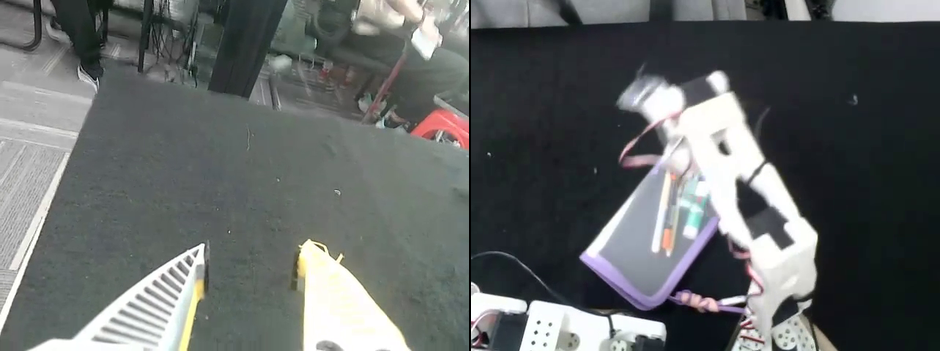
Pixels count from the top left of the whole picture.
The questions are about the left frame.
[request] Which is nearer to the camera, would you say: the surface at (202,122) or the surface at (233,69)?
[reply] The surface at (202,122)
[request] Please determine how far apart the surface at (238,310) and the surface at (202,122) are. Report lengths in cm.
[reply] 18.5 cm
[request] The surface at (20,223) and the surface at (387,206): which of them is farther from the lens?
[reply] The surface at (20,223)
[request] Work out how far the surface at (372,145) is from the camera's viewpoint. Report lengths in cm.
[reply] 39.0 cm
[request] At what distance from the camera does the surface at (12,332) appear in cm?
[reply] 17.8 cm
[request] Please tell me the depth of the surface at (238,310) as seen from the camera. Report lengths in cm.
[reply] 21.8 cm
[request] Determine the distance from the surface at (20,223) to the surface at (12,332). Report lengths in cm.
[reply] 77.5 cm
[request] how far apart the surface at (233,69) and the surface at (372,145)
Report lengths in cm.
[reply] 83.0 cm
